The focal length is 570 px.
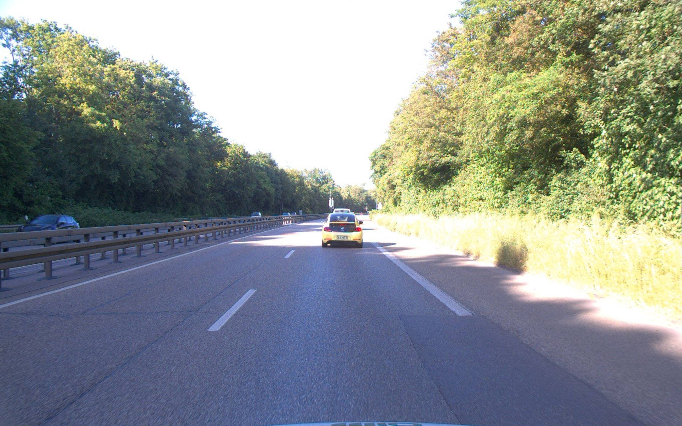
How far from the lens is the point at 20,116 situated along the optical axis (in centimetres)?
3865

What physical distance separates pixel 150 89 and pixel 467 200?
51158 mm

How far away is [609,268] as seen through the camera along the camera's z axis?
10892mm

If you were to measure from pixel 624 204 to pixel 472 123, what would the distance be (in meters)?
13.4

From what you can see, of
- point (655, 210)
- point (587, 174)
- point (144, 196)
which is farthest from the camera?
point (144, 196)

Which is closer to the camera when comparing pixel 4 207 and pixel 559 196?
pixel 559 196

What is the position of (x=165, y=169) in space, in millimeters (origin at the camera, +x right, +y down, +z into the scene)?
(-22012, -4652, 69646)

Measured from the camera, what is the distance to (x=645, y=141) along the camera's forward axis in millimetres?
15829

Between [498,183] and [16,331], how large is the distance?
85.5ft

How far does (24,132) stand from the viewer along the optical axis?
38.8 meters

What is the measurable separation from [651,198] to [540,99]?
7.96 metres

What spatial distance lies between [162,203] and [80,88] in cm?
2315

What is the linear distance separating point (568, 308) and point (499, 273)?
5256 millimetres

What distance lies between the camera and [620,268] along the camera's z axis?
1056cm

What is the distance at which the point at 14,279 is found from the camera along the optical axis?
13.1m

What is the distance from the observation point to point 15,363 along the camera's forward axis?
554 cm

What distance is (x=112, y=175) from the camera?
52.3 m

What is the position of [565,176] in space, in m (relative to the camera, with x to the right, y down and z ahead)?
(8.17, -1.17, 21.39)

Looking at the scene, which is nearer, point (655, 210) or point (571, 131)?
point (655, 210)

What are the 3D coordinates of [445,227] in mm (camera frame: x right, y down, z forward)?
(4889, 833, 28259)

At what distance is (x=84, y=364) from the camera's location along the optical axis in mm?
5566

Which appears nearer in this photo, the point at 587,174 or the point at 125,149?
the point at 587,174

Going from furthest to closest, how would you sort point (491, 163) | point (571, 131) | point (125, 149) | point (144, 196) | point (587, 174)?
point (144, 196) → point (125, 149) → point (491, 163) → point (571, 131) → point (587, 174)
